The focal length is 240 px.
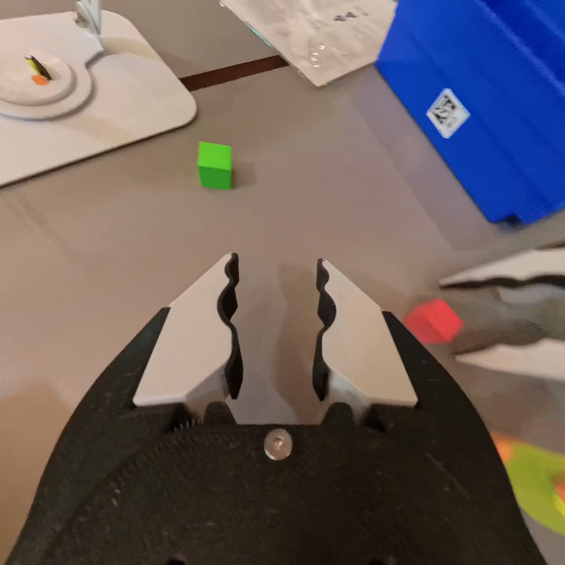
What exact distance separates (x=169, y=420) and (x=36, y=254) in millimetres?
187

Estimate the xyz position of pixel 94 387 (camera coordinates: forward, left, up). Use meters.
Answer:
(0.065, 0.052, -0.029)

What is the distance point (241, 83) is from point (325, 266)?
0.862 ft

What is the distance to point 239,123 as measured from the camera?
0.799 feet

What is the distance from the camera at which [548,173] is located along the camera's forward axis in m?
0.212

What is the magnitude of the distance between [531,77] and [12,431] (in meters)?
0.448

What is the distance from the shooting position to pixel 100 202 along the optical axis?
186 millimetres

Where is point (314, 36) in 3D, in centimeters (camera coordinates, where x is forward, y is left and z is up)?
(31.7, -4.3, 33.0)

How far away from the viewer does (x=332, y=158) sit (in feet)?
0.838

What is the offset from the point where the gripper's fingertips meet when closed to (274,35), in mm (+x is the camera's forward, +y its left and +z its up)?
(146, 10, 297)

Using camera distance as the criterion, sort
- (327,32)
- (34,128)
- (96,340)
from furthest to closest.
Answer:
1. (327,32)
2. (34,128)
3. (96,340)

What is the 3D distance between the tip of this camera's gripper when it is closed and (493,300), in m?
0.231

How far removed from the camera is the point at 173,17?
0.272 metres

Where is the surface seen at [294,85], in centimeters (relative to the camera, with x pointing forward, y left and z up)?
(28.0, -1.4, 23.2)

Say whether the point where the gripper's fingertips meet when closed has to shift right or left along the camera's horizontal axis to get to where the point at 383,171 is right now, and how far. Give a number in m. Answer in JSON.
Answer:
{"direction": "right", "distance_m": 0.113}

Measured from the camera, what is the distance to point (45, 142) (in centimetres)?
18.8

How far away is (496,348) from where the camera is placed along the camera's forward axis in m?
0.159

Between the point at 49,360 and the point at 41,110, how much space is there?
198 millimetres

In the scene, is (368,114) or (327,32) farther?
(327,32)

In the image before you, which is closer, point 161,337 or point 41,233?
point 161,337

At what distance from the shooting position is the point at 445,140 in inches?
11.10

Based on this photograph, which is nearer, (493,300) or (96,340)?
(96,340)

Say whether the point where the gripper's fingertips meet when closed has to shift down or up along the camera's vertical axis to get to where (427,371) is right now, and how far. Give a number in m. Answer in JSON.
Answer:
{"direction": "down", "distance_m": 0.041}

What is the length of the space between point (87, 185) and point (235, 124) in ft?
0.478

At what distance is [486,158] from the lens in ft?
0.824

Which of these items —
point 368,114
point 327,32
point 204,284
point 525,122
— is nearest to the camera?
point 204,284

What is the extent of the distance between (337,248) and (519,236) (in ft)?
0.770
